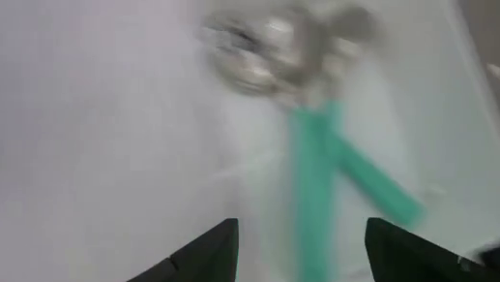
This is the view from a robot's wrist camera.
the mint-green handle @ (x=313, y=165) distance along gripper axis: 0.119 metres
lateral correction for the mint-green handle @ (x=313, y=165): 0.020 metres to the right
